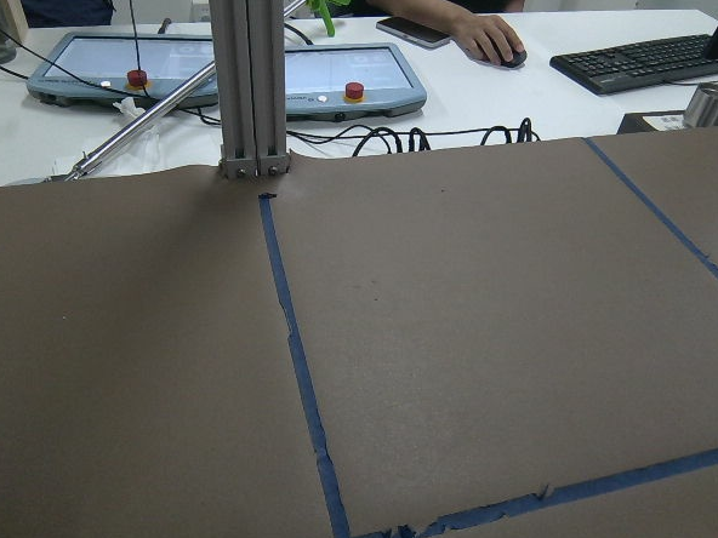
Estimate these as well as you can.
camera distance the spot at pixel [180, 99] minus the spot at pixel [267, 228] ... 293 millimeters
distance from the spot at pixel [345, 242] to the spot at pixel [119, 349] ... 211 millimeters
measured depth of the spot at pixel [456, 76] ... 1021 millimeters
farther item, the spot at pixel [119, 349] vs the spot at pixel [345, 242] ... the spot at pixel [345, 242]
